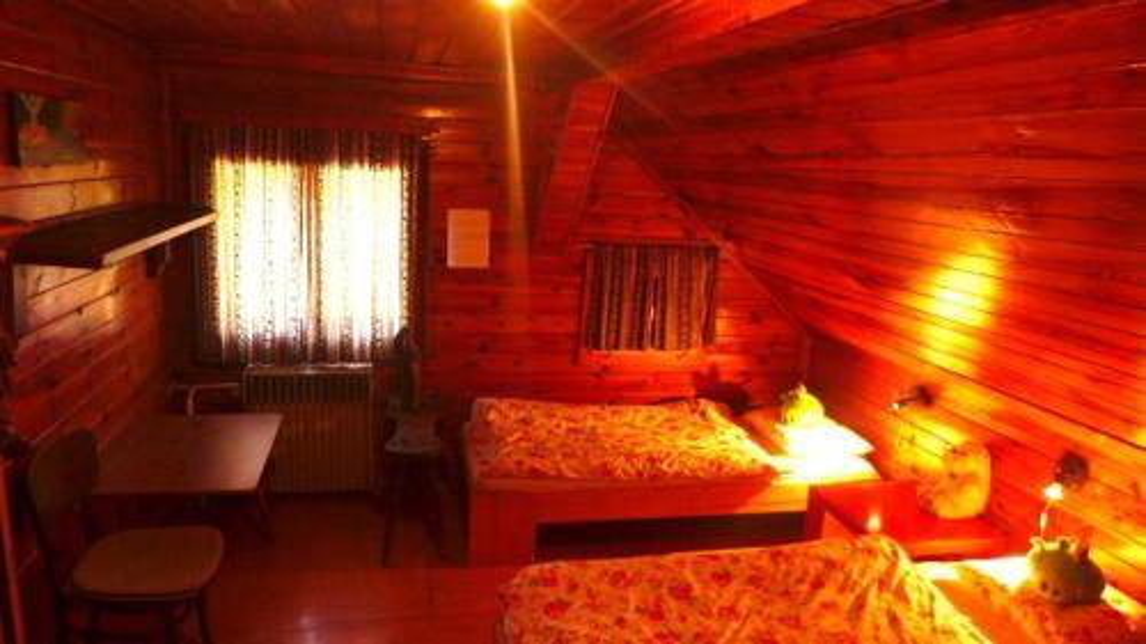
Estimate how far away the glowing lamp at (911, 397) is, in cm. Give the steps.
Opposite edges: (891, 403), (936, 398)
Actual size: about 22.3 cm
Size in the image = sqrt((936 - 891)^2 + (403 - 398)^2) = 45 px
Focal length: about 830 px
Depth = focal length * actual size / size in the image = 830 * 22.3 / 45 = 411.3 cm
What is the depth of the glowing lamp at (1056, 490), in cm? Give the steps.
Opposite edges: (1079, 453), (1038, 536)
Actual size: about 34.8 cm
Size in the image = sqrt((1079 - 1038)^2 + (536 - 453)^2) = 93 px
Depth = focal length * actual size / size in the image = 830 * 34.8 / 93 = 310.6 cm
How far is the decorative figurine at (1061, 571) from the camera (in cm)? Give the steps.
Opposite edges: (1028, 574), (1103, 574)
Actual size: about 25.7 cm
Size in the image = 1103 - 1028 = 75 px
Depth = focal length * actual size / size in the image = 830 * 25.7 / 75 = 284.4 cm
